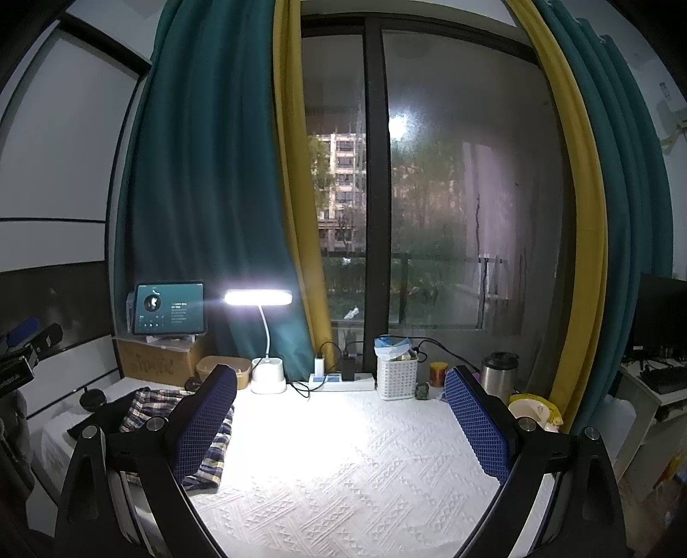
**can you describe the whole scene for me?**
two dark gripper arms with blue textured pads reach over a white-covered table, with a checkered cloth on the left. along the back are a tablet on a cardboard box, a lit lamp, a power strip, a white basket and a metal container with a dark lid. behind them is a big window with teal and yellow curtains, and a building and trees can be seen outside.

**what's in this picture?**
a table with a white textured cover in front of a window, with a lit lamp, a tablet and a few household items along the back, and two gripper fingers in the foreground.

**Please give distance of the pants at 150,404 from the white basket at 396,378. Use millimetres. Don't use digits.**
Five hundred sixty-eight millimetres.

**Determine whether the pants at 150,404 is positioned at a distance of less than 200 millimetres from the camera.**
No.

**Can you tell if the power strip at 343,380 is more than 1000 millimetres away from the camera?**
No.

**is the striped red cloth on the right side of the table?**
no, the cloth is a dark and light checkered one, and it's on the left side.

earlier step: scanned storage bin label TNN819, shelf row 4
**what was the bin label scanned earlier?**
the bin label was TNN819.

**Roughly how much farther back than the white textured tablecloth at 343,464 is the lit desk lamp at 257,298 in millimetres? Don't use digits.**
One hundred sixty-five millimetres.

